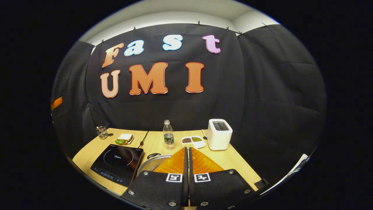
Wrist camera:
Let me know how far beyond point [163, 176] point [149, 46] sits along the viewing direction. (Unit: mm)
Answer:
Close to 595 mm.
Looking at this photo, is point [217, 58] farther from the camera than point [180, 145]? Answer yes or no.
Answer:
Yes
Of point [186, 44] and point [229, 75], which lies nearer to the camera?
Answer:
It's point [186, 44].
